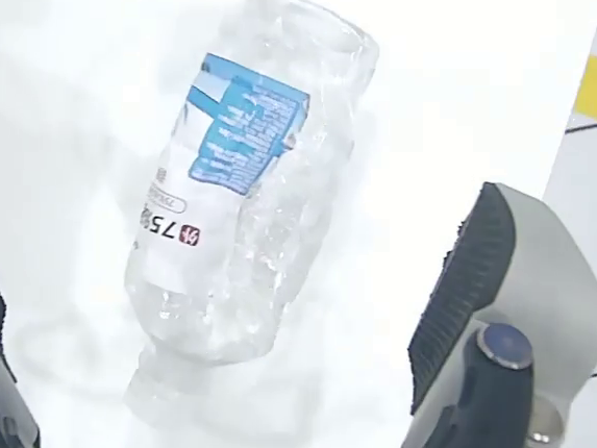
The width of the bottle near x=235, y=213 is 0.074 meters.
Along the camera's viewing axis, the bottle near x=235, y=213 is 0.190 meters out.
